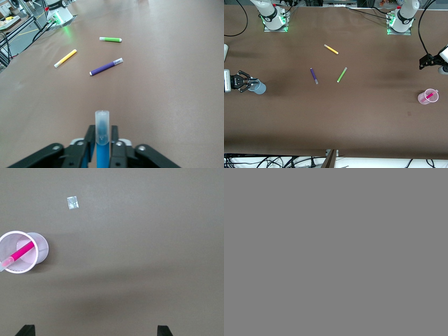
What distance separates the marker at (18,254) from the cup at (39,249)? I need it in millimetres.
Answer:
They're about 47 mm apart.
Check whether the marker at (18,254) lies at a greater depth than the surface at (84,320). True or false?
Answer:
False
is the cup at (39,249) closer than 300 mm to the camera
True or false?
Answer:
False
